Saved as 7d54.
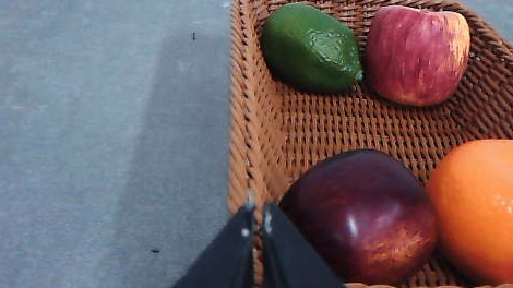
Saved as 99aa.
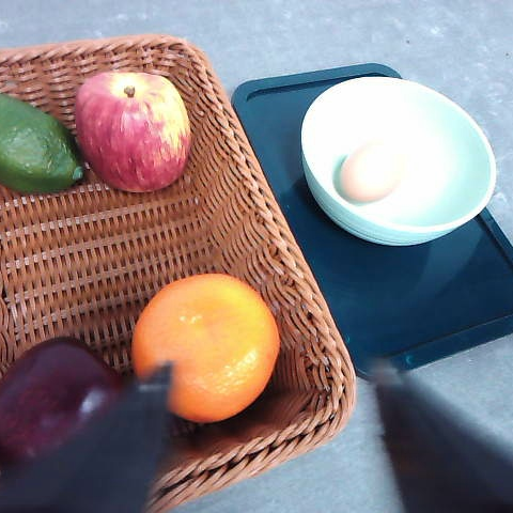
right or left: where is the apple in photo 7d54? Right
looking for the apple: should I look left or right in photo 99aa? Left
